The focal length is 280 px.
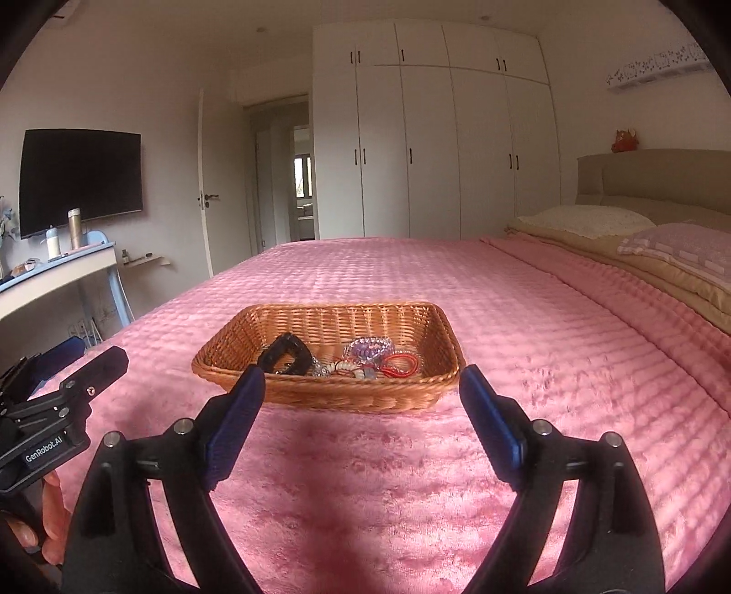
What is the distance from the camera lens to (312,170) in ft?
6.806

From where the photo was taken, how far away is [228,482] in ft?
0.606

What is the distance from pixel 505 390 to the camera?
0.294 metres

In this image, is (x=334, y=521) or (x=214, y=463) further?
(x=334, y=521)

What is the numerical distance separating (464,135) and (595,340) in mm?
2051

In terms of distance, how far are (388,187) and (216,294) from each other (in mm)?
1717

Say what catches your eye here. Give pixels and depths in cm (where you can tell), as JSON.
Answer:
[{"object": "desk", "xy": [55, 274]}, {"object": "black bracelet", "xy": [286, 354]}, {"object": "purple beaded bracelet", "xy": [368, 350]}, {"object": "wicker basket", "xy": [439, 329], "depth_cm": 33.3}, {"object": "red band", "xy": [402, 363]}, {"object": "pink bedspread", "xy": [548, 366], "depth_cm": 32.7}]

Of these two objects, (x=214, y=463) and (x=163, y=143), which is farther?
(x=163, y=143)

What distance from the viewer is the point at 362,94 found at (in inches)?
71.48

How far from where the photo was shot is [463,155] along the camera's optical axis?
6.299 ft

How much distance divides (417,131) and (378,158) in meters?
0.381

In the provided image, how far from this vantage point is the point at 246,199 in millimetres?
2747

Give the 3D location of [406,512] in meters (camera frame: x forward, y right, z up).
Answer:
(0.165, 0.032, -0.162)

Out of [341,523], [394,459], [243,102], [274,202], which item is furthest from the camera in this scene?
[274,202]

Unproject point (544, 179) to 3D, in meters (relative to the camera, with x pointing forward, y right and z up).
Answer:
(1.885, 1.532, 0.998)

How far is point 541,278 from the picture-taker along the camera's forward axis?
723 millimetres

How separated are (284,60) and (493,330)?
317.3 centimetres

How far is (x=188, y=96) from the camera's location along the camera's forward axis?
5.141 ft
